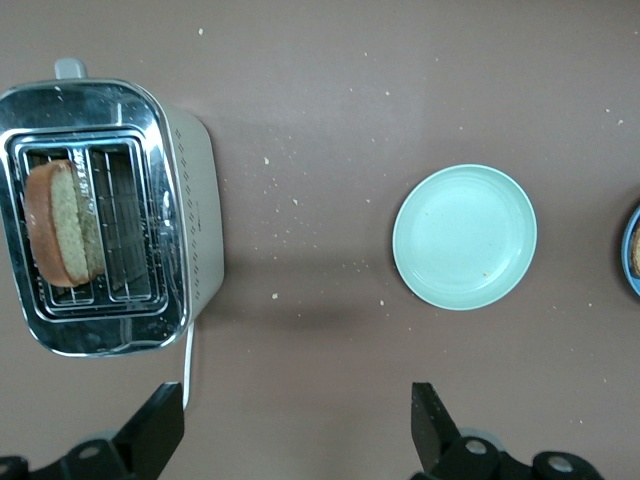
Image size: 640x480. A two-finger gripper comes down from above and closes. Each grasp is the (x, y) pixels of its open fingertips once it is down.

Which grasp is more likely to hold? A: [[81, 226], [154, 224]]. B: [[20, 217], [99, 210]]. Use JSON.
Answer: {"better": "B", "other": "finger_hits_object"}

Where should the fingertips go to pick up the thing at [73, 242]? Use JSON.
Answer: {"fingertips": [[25, 228], [100, 224]]}

